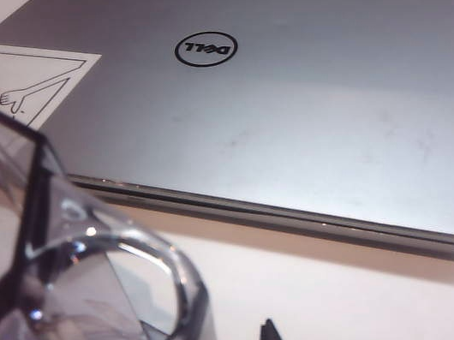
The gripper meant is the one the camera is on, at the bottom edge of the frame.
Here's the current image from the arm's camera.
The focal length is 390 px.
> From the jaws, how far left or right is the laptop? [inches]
1.1 inches right
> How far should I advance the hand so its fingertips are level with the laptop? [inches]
5.5 inches
